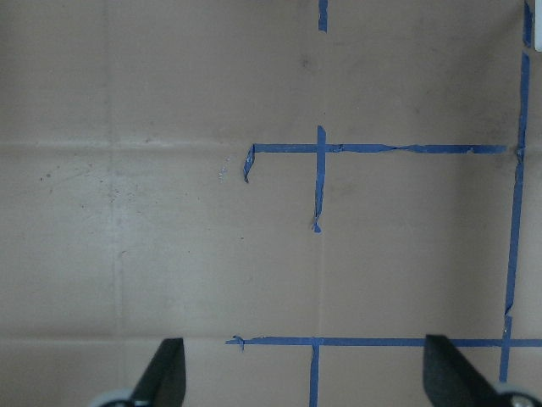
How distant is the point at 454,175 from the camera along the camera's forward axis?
0.474 metres

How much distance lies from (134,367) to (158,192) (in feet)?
0.749

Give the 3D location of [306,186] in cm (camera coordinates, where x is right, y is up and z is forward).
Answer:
(4.1, 2.1, 47.7)

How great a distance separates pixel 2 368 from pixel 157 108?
1.279 feet

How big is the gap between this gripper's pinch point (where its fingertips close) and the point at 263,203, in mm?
325

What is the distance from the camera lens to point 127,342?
49.9 cm

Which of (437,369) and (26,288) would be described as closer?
(437,369)

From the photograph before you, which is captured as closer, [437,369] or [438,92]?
[437,369]

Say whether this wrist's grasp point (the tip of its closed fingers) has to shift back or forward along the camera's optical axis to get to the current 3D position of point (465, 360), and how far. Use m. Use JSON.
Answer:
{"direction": "back", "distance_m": 0.037}

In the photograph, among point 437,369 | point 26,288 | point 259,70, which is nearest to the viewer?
point 437,369

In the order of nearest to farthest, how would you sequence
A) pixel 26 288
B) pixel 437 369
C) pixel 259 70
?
pixel 437 369 < pixel 259 70 < pixel 26 288

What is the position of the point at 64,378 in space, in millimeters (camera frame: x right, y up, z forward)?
(-268, -226, 505)

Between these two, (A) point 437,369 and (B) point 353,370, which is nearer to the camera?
(A) point 437,369

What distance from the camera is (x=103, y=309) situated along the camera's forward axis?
495 millimetres

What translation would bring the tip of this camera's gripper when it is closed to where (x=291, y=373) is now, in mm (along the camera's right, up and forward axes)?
(12, -159, 342)

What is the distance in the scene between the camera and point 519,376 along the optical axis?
1.640ft

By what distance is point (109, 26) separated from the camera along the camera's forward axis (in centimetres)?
45.9

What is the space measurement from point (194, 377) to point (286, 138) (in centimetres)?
32.4

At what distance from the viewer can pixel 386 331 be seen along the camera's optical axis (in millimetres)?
496

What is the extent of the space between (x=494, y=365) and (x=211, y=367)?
36.0 cm

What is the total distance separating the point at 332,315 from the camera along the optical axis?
49.4cm

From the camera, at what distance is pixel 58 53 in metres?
0.462

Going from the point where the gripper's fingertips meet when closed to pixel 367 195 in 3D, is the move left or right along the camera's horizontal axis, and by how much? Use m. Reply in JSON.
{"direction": "right", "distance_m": 0.104}

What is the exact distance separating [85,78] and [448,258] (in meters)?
0.487

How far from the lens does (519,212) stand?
18.82 inches

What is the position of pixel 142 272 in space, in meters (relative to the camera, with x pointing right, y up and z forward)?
(-0.162, -0.086, 0.489)

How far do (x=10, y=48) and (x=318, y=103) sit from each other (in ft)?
1.214
